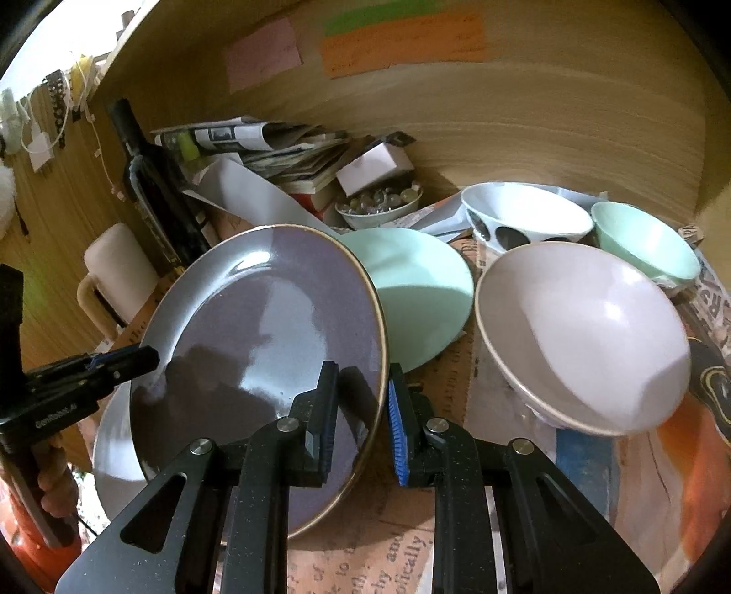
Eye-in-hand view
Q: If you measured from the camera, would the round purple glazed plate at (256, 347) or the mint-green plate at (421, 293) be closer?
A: round purple glazed plate
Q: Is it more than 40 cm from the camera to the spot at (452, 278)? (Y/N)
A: N
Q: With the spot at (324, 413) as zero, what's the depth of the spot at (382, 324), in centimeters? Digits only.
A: 3.4
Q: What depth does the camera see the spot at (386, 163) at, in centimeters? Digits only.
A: 27.8
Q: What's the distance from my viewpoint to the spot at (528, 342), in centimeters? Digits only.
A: 17.7
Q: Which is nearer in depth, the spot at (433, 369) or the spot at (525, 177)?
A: spot at (433, 369)
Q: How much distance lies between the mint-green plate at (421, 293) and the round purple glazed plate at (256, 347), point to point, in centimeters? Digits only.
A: 14.5
